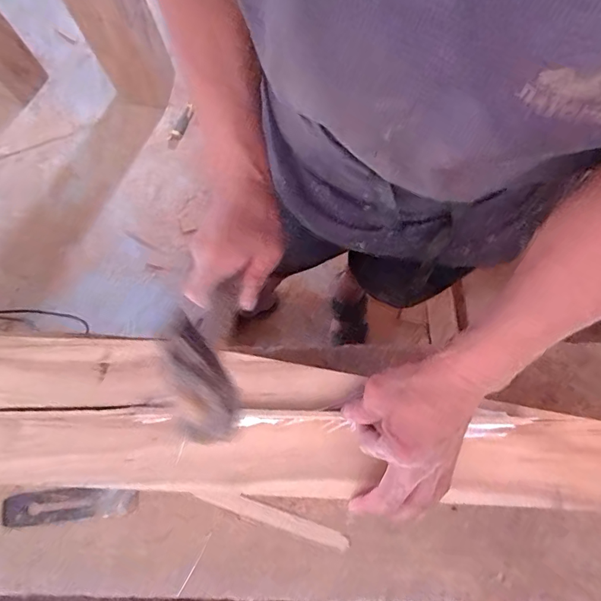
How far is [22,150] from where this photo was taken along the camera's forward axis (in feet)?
5.04

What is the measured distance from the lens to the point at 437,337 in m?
1.23

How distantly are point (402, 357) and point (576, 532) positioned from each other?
2.416 feet

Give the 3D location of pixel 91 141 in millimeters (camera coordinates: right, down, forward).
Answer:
(-739, -561, 1533)

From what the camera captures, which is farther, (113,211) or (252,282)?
(113,211)

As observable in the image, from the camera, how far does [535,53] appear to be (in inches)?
7.39

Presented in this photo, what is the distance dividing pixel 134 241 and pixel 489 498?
1.33m

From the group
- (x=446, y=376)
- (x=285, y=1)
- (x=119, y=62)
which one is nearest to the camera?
(x=285, y=1)

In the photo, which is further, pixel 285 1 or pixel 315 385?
pixel 315 385

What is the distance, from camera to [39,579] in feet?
1.77

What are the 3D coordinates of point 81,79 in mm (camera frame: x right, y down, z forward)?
(-830, -834, 1645)

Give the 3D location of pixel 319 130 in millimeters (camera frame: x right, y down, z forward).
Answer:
(15, -134, 341)

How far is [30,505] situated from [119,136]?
130.4 centimetres

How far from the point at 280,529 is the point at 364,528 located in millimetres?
108

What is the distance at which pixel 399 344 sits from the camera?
1277mm

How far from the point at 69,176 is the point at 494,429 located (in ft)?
5.16

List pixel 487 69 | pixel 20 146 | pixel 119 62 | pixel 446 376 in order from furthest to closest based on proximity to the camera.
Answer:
1. pixel 20 146
2. pixel 119 62
3. pixel 446 376
4. pixel 487 69

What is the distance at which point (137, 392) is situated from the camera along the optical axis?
1.463 feet

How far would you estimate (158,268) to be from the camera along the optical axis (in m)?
1.45

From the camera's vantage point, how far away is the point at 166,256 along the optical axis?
144.8cm

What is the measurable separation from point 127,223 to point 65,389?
3.660 feet

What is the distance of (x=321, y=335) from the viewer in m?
1.28

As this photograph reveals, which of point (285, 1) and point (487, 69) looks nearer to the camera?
point (487, 69)
